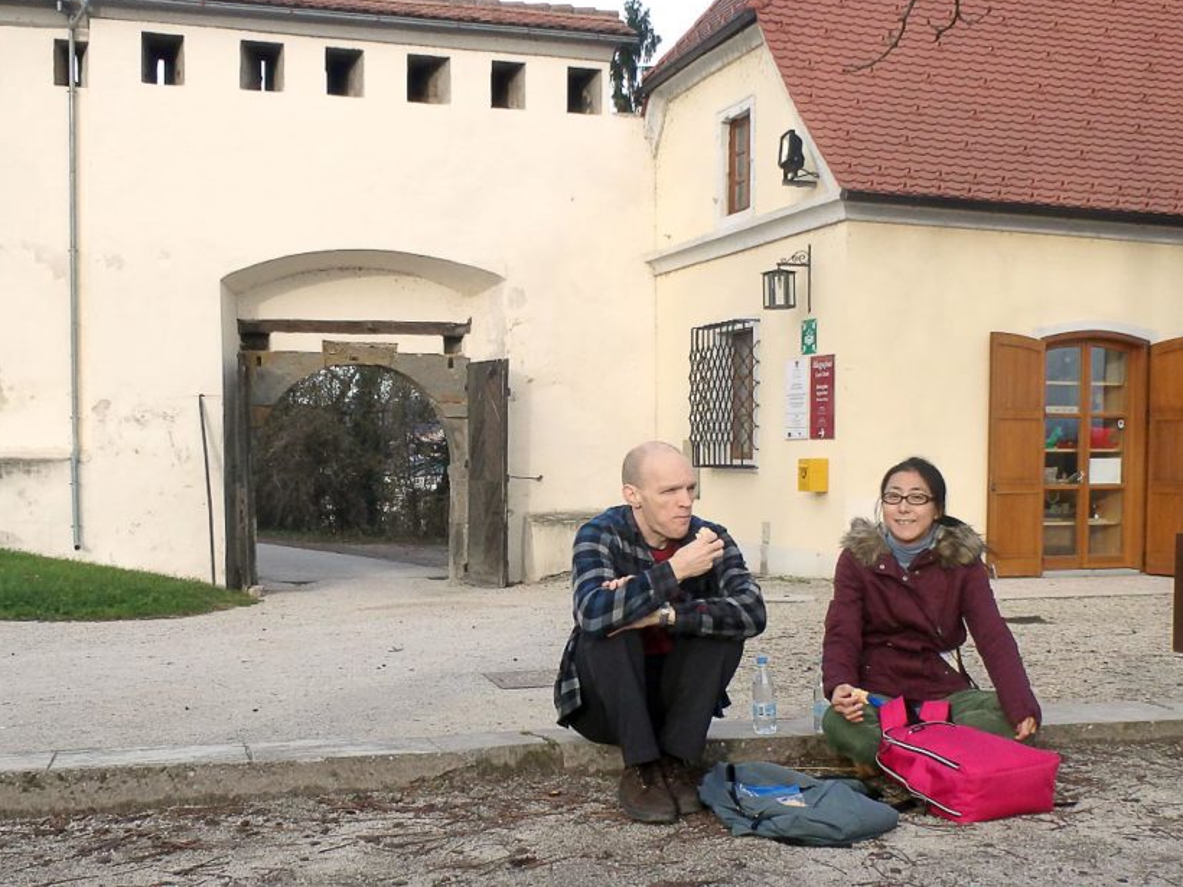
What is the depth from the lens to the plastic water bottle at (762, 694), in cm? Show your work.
Opposite edges: (763, 654), (763, 735)
Real size across the line of sight ≈ 30.5 cm
Size in pixels = 735 - 654 = 81 px
Focal length ≈ 1500 px
Distance = focal length × real size / size in pixels = 1500 × 30.5 / 81 = 564.8 cm
